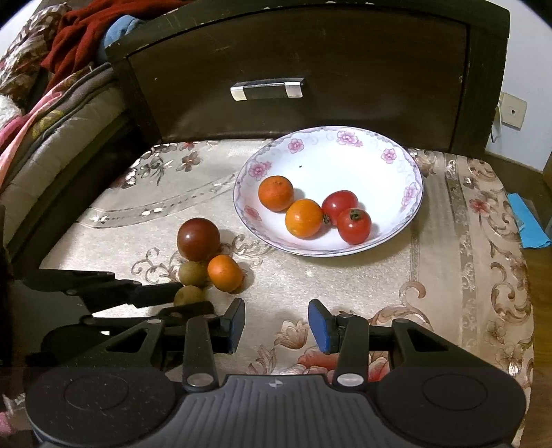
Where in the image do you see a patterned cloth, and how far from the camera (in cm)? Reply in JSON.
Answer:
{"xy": [449, 276], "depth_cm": 18.0}

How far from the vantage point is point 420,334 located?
74mm

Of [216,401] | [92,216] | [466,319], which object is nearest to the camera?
[216,401]

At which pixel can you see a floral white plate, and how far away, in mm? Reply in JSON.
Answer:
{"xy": [397, 172], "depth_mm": 235}

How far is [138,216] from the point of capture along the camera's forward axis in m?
0.31

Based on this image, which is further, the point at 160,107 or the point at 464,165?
the point at 160,107

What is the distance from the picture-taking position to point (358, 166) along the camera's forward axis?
26.7 cm

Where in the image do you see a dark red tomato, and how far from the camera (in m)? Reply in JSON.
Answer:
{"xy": [198, 238], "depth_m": 0.222}

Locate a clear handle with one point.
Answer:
(267, 89)

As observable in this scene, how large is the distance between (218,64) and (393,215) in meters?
0.28

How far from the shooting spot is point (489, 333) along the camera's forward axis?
0.459 feet

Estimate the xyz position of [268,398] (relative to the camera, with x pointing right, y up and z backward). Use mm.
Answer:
(-2, -35, -50)

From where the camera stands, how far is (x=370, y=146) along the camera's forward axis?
26.3 centimetres

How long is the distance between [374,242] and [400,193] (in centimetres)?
8.1

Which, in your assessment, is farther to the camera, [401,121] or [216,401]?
[401,121]

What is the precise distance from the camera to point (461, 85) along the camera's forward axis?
18.0 cm

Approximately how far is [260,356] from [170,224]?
0.19 metres

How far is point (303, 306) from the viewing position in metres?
0.20

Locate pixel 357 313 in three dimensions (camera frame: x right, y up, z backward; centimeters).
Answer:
(6.0, -5.3, -18.3)

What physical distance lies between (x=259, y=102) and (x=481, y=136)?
0.28 meters

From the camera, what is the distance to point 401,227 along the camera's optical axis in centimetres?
17.8
